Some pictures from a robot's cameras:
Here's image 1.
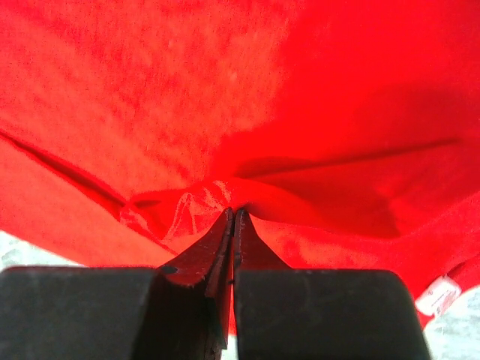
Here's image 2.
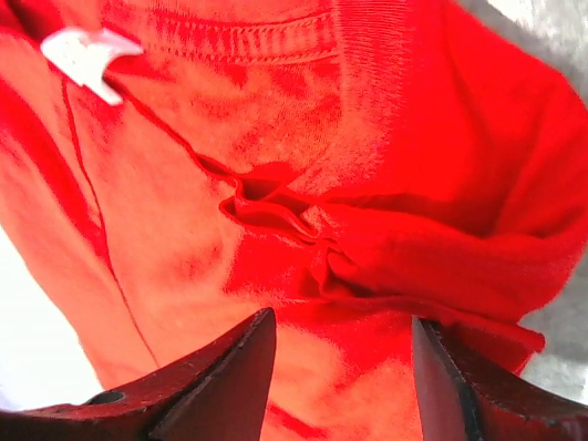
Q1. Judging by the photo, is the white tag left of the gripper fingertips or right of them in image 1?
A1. Right.

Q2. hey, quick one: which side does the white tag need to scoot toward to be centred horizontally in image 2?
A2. Right.

